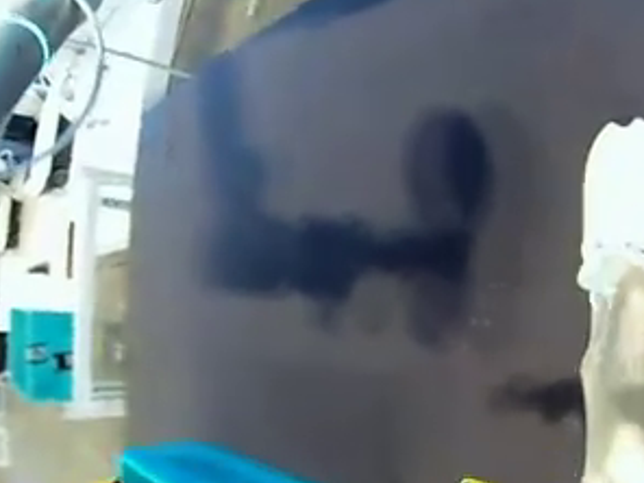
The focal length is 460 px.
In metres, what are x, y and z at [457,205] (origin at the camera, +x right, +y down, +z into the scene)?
(0.124, -0.035, 0.409)

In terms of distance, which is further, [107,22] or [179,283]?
[107,22]

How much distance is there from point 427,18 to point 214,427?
0.606 m

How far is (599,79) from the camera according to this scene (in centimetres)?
32.6

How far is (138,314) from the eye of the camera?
32.67 inches

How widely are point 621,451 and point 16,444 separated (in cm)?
675.6

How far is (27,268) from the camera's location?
3863 mm

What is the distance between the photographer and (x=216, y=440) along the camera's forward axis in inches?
23.91

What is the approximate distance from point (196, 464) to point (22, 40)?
51.5cm

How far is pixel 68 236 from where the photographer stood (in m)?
1.402

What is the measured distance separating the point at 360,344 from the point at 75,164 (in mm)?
3734

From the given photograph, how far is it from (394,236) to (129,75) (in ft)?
9.700

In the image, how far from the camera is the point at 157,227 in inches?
32.11

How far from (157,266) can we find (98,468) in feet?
10.109

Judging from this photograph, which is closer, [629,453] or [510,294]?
[629,453]

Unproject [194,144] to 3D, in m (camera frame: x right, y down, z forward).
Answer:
(-0.216, -0.172, 0.765)

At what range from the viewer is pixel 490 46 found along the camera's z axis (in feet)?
1.327

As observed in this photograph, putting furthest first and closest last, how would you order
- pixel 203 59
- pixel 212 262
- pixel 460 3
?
pixel 203 59 > pixel 212 262 > pixel 460 3

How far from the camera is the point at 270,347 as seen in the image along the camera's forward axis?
1.813 ft

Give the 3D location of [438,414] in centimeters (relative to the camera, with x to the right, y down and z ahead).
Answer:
(10.8, 15.3, 38.6)

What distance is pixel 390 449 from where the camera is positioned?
0.413 metres

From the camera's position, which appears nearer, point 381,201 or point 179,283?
point 381,201

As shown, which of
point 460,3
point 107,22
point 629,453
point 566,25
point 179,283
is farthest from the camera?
point 107,22
